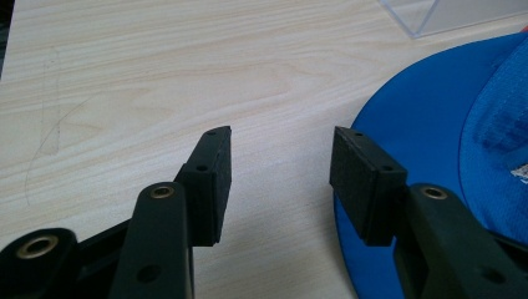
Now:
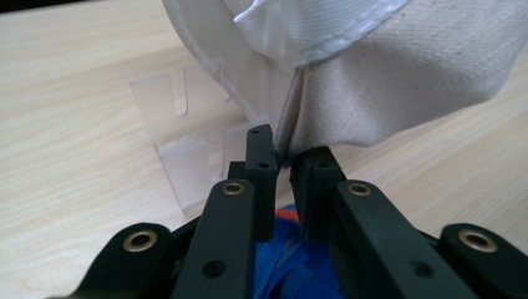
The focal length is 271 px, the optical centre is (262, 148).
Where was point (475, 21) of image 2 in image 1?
out of view
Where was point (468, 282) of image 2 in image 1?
on the gripper
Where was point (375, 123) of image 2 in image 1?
out of view
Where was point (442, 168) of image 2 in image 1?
out of view
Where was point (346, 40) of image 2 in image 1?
out of view
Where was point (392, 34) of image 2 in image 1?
out of view
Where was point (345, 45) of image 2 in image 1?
out of view
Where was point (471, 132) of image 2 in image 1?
out of view
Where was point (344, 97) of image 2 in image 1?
out of view
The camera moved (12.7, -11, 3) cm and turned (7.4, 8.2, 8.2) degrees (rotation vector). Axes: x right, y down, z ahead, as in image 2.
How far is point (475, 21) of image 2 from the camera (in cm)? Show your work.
In image 1: out of view, so can't triangulate
Estimated depth ≈ 7.2 cm
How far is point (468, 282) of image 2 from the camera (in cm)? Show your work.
In image 1: it moves with the camera, so can't triangulate
Estimated depth ≈ 5.3 cm
